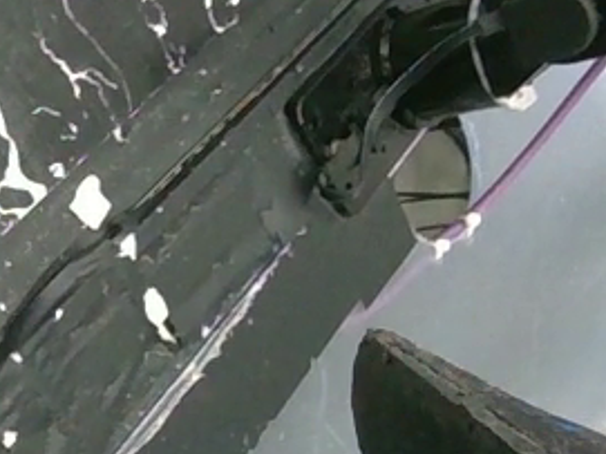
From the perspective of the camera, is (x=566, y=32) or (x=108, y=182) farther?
(x=566, y=32)

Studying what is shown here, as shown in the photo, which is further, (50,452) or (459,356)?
(459,356)

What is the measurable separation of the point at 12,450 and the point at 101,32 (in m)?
0.176

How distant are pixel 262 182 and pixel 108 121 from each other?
0.100 meters

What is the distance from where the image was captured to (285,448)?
0.468 m

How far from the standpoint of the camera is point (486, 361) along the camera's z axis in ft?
2.047

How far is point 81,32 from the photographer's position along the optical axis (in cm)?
39.2

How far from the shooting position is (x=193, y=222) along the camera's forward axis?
1.435ft

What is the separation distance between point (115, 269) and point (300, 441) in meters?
0.138

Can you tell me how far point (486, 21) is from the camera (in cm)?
48.8

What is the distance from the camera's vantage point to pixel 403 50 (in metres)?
0.535

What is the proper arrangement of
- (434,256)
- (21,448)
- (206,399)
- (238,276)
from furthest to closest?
(434,256)
(238,276)
(206,399)
(21,448)

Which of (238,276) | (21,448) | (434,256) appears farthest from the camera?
(434,256)

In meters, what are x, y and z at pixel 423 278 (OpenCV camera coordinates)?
(0.065, 0.029, 0.576)

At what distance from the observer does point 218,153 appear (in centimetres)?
45.4

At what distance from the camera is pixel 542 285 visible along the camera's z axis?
2.259ft

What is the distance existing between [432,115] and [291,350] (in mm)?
157

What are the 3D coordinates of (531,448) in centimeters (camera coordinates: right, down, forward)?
(2.2, 2.2, 10.2)

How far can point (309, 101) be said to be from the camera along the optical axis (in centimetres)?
50.2

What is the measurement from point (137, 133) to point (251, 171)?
74 millimetres

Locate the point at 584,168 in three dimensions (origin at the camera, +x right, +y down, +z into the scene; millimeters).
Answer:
(195, -42, 753)

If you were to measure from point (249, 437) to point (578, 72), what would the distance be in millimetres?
432

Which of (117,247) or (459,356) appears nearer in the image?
(117,247)
